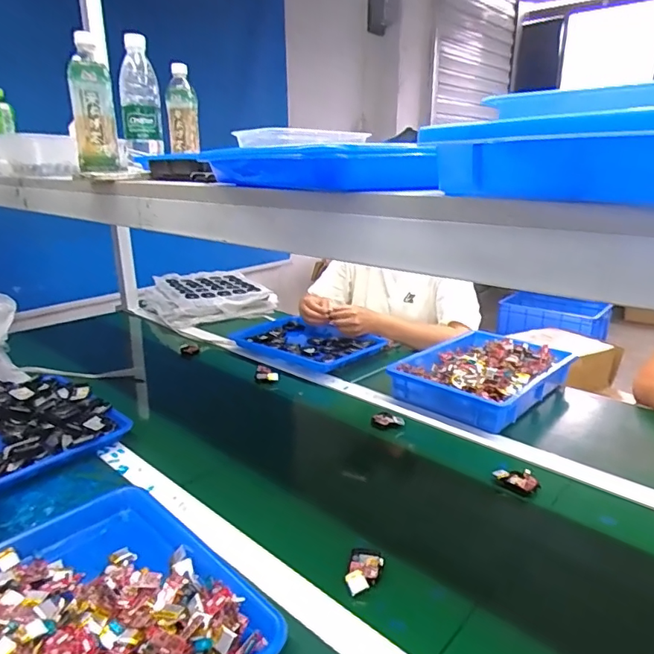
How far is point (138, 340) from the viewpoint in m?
1.54

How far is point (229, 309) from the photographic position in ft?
4.56

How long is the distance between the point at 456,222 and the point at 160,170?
0.43 metres

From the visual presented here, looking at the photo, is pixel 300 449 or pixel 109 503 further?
pixel 300 449

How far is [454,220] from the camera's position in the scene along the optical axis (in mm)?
348

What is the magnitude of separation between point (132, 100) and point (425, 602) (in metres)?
0.81

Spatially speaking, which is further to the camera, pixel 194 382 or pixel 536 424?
pixel 194 382

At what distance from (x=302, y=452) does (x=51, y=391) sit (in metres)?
1.33

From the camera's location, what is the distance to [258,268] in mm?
2423

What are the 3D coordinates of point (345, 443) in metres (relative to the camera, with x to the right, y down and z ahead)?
(0.080, 0.493, 2.126)

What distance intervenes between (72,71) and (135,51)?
0.11 metres

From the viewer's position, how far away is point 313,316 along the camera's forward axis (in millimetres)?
1177

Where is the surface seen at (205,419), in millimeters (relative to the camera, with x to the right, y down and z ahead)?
(-430, 329, 1785)

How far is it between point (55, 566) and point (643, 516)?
70.9 cm

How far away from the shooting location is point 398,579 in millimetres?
545

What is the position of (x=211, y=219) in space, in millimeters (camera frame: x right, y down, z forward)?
(-118, -110, 514)

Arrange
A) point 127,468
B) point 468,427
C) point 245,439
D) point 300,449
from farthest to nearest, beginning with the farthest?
1. point 300,449
2. point 245,439
3. point 468,427
4. point 127,468

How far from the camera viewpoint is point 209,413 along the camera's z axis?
1805 mm

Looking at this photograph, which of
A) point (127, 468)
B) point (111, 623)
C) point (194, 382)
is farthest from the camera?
point (194, 382)

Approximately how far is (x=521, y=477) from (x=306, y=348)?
0.56 meters

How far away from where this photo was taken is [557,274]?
309 mm

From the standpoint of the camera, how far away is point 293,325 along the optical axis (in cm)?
128.6

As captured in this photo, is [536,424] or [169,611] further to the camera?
[536,424]
